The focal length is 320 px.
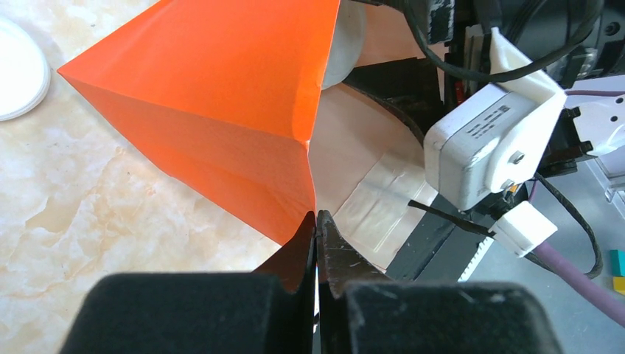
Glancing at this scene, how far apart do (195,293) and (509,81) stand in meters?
0.142

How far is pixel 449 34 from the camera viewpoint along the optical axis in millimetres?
141

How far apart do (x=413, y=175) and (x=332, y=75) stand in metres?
0.108

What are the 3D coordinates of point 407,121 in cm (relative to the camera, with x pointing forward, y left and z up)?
(23.5, -6.6, 4.1)

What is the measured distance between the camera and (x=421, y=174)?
0.224 meters

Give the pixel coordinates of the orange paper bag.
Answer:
(221, 96)

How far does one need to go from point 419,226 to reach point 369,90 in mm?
261

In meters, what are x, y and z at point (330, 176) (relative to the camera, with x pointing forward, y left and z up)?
(0.247, -0.010, 0.000)

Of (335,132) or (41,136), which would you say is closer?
(335,132)

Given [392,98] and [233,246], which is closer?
[392,98]

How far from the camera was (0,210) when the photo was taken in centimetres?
27.0

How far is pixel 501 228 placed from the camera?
0.145 meters

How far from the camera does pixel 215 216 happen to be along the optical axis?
0.343 m

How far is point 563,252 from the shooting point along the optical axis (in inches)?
22.70

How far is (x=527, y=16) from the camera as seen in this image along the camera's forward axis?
0.506 ft

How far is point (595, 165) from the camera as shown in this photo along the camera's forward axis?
0.694 meters

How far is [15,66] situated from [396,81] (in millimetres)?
337

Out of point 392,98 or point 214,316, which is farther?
point 392,98
